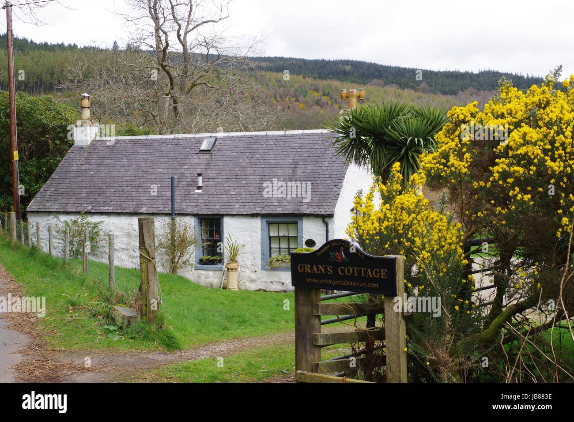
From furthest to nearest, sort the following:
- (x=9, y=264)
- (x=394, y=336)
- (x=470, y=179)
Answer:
(x=9, y=264) → (x=470, y=179) → (x=394, y=336)

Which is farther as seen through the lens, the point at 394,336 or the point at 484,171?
the point at 484,171

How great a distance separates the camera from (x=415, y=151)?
11.0 metres

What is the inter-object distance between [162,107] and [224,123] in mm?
4251

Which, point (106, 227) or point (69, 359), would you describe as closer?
point (69, 359)

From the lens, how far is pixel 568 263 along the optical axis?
6078 millimetres

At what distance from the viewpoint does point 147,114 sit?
34.8m

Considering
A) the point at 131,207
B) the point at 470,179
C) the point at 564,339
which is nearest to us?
the point at 470,179

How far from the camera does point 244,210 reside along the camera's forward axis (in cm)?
1777

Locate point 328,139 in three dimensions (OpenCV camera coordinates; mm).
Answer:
(1437, -2472, 18922)

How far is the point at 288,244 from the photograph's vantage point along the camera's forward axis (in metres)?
17.6

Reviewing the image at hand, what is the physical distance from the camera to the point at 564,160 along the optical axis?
6.30m

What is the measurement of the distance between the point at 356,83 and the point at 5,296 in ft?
179

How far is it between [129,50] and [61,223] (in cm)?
1881

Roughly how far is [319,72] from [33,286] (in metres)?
60.5

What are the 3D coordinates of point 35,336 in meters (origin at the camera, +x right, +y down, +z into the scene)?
(-4.27, 2.14, 9.34)

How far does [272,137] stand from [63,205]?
802cm

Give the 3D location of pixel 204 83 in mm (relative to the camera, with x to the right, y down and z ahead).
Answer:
(-5162, -7971, 34250)

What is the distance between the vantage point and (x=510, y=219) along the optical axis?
6.50 m

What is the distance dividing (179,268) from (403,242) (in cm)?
1247

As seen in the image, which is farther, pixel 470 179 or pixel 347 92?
pixel 347 92

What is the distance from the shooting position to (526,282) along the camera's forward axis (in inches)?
265

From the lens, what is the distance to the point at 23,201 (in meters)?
24.1
